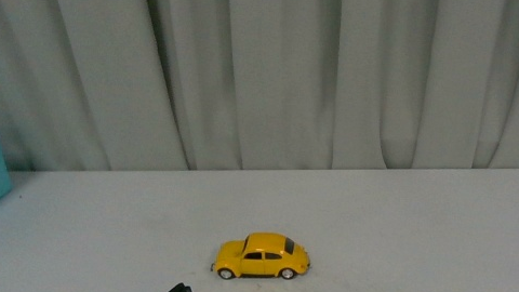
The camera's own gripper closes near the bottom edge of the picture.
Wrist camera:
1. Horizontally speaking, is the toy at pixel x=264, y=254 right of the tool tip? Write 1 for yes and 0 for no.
0
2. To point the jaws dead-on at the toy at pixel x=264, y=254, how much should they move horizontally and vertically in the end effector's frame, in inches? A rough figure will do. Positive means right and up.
(-2, -9)
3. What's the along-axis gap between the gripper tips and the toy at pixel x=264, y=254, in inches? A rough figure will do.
11
